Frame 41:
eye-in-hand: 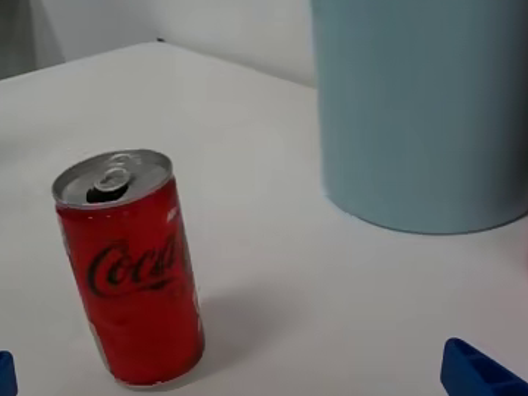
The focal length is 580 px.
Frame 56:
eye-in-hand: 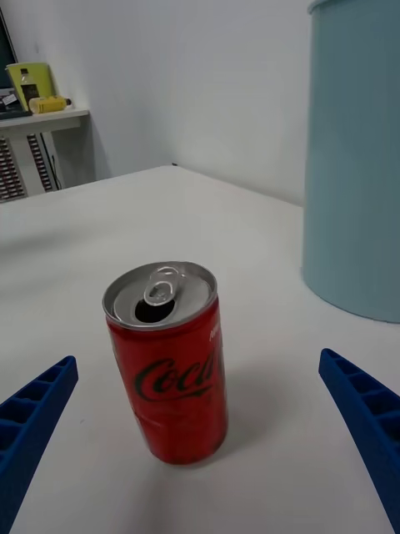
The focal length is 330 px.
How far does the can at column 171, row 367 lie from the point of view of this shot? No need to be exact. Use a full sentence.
From where the picture was taken, the can at column 171, row 367 is about 140 mm away.

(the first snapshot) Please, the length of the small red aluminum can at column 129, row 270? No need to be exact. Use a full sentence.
In real life, the small red aluminum can at column 129, row 270 is about 111 mm long.

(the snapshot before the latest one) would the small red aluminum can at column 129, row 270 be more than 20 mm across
yes

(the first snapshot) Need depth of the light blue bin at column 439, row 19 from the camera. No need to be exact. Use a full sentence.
The camera sees the light blue bin at column 439, row 19 at a depth of 295 mm.

